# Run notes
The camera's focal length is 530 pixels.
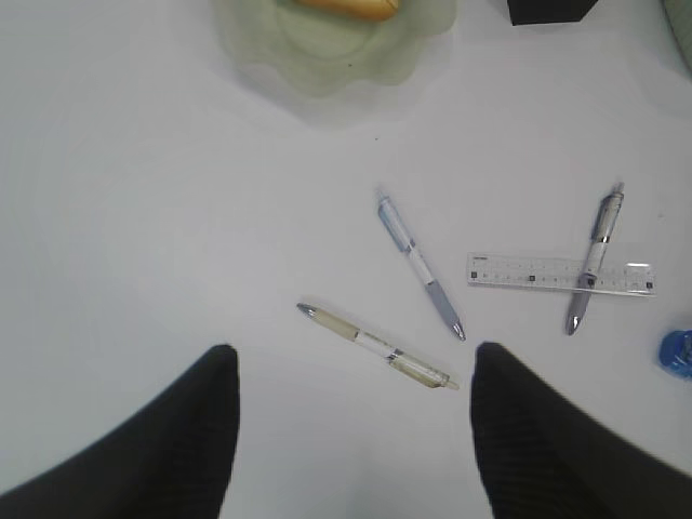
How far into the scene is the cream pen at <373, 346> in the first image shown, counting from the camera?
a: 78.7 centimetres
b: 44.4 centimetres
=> b
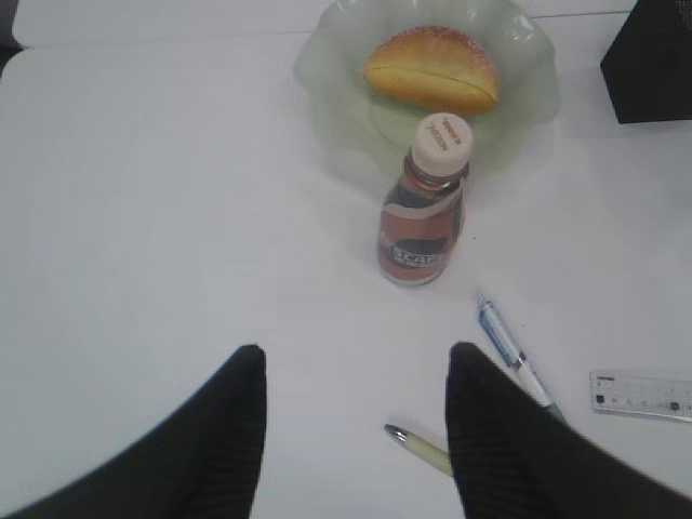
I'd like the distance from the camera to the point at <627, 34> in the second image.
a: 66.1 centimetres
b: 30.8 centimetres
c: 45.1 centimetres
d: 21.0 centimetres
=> c
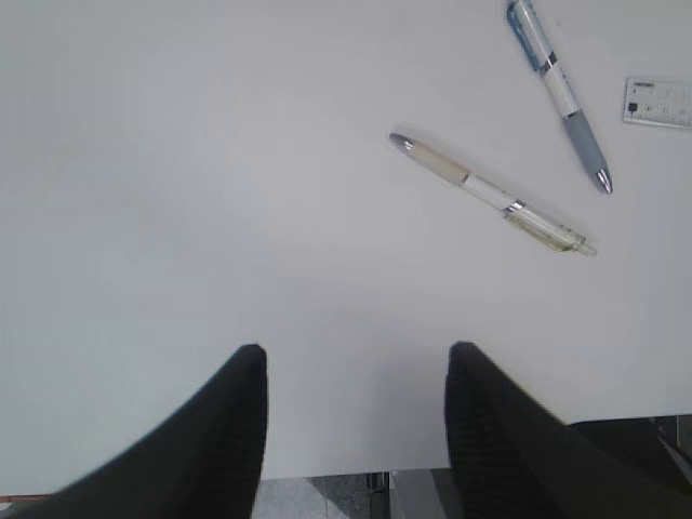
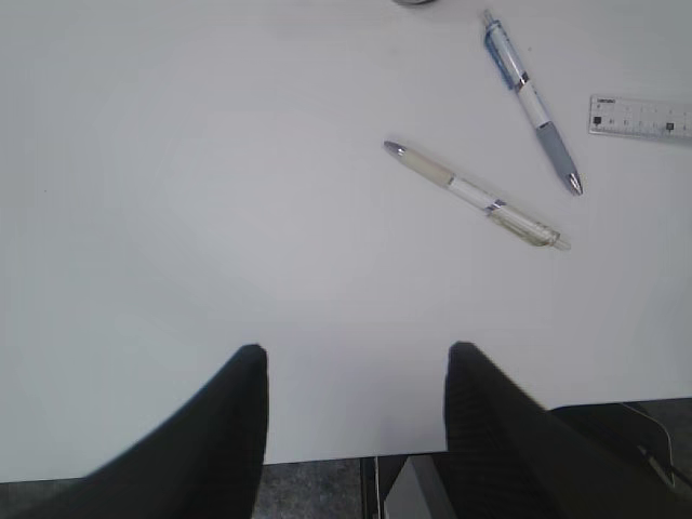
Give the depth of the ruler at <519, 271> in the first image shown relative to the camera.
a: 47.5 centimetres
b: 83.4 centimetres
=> a
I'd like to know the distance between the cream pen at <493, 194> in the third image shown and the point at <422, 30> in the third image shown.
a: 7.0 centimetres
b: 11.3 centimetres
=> b
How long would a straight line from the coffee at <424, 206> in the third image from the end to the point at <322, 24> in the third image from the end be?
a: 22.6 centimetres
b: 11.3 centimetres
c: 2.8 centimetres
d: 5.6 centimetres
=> a
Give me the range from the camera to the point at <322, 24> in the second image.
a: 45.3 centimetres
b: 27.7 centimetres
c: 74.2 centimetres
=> a
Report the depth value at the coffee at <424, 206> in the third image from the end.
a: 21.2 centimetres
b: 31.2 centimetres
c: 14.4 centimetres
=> b
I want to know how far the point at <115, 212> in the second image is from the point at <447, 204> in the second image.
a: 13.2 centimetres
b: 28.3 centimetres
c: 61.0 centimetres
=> b
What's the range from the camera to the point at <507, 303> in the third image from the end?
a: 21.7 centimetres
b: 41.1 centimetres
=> b
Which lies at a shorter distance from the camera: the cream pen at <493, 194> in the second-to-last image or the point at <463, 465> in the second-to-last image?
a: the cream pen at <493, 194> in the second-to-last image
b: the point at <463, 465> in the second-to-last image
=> b
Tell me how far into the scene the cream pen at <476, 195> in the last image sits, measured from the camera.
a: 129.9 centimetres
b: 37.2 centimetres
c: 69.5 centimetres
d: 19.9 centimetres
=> b
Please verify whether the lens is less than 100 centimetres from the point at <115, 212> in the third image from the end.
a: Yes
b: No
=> a
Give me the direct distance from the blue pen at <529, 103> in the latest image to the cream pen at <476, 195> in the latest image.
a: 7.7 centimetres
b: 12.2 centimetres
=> a
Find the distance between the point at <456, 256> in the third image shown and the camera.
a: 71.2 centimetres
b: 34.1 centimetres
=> b
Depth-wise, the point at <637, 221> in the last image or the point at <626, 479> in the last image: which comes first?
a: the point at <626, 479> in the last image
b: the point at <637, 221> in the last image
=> a
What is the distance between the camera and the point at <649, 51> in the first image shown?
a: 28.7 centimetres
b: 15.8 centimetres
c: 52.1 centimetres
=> c
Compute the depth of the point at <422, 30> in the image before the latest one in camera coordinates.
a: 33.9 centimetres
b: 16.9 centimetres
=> a
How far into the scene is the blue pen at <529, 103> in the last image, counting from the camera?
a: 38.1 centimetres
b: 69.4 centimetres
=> a
